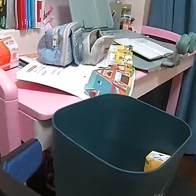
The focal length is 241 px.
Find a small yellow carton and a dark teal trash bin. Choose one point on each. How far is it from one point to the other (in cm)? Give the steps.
Small yellow carton: at (155, 159), depth ≈ 48.6 cm
Dark teal trash bin: at (118, 142), depth ≈ 58.4 cm
Gap in the image plane ≈ 8.0 cm
Depth gap = 58.4 - 48.6 = 9.8 cm
Straight-line distance = sqrt(gap in the image plane^2 + depth gap^2) = sqrt(8.0^2 + 9.8^2) = 12.7 cm
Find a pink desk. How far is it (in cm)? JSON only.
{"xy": [45, 97], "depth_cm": 50.7}
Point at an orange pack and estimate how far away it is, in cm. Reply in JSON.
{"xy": [0, 52], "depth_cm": 59.3}
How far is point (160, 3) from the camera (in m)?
1.420
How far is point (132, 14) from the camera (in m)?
1.504
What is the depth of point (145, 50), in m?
0.918
